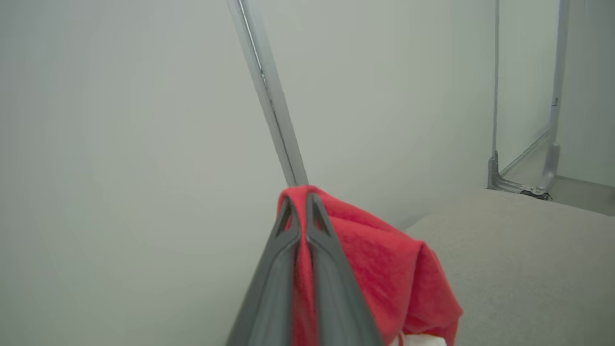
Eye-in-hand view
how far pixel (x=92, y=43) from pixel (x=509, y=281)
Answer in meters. 0.824 m.
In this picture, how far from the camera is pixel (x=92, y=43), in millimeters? 345 mm.
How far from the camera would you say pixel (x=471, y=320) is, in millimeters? 379 mm.
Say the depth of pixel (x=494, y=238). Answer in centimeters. 53.1 cm.
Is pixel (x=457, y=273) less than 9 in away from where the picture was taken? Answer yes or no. No.
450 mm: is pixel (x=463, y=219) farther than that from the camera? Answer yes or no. Yes.
